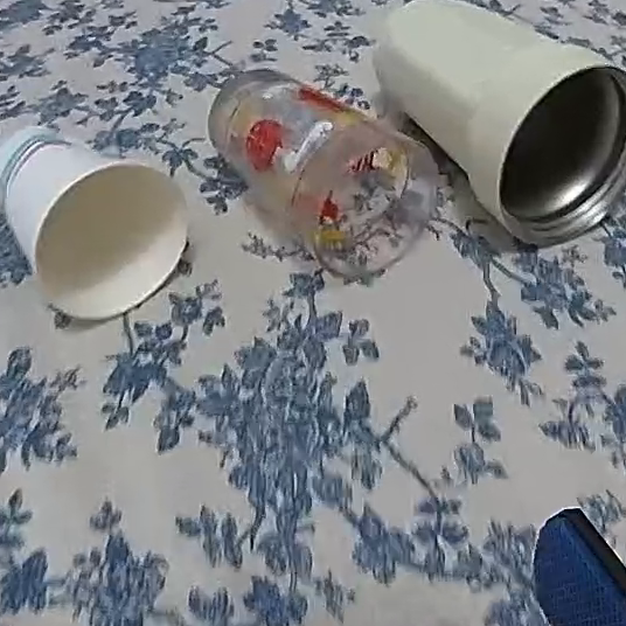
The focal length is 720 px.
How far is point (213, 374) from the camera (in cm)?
28.5
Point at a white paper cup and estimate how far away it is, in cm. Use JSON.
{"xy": [97, 224], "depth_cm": 28.6}
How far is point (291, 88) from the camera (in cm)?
31.8
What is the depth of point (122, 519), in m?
0.24
